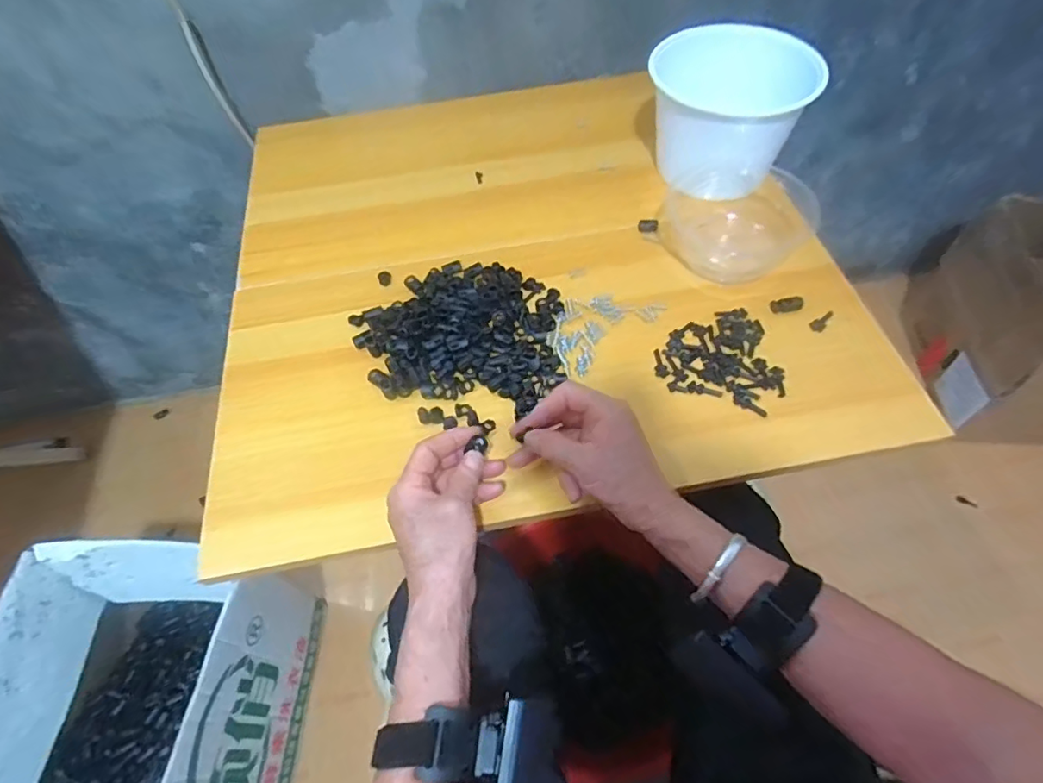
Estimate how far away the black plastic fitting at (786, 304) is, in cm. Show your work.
Opposite edges: (769, 308), (804, 302)
Real size: about 3.3 cm
Size in pixels = sqrt((804 - 769)^2 + (308 - 302)^2) = 36 px
Focal length: about 560 px
Depth = focal length * real size / size in pixels = 560 * 3.3 / 36 = 51.3 cm
